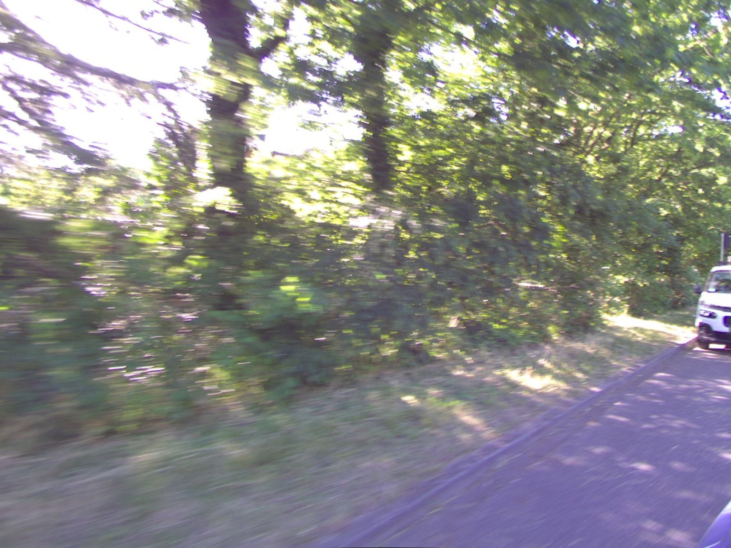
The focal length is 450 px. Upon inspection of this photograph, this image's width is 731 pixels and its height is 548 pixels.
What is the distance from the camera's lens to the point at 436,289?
5.26m

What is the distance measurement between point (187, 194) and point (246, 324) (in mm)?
2044

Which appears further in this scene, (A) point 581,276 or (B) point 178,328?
(A) point 581,276

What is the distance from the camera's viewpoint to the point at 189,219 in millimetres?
5689

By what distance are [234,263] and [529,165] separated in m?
3.93

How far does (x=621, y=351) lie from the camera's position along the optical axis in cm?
758

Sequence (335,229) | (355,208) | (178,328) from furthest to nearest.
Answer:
(335,229) > (355,208) > (178,328)

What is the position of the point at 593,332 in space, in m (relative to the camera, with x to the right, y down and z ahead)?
(4.39, 1.09, 8.56)

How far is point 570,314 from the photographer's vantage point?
843 cm

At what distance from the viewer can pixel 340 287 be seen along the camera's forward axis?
447 centimetres

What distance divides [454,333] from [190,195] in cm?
403

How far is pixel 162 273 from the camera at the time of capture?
4010 millimetres

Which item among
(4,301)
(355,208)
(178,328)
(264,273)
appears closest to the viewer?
(4,301)

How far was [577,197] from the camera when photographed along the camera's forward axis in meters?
7.73

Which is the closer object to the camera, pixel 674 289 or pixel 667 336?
pixel 667 336

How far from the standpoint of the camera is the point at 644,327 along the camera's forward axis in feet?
34.4

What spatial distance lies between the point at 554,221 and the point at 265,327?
5.63m

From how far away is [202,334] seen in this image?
4.05 m

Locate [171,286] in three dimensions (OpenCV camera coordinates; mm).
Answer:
(-1755, 103, 4196)

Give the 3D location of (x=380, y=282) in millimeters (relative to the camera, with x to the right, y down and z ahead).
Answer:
(157, 86, 4599)

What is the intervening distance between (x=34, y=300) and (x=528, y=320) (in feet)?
22.6

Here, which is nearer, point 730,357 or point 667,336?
point 730,357

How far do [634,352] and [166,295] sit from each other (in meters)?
7.20
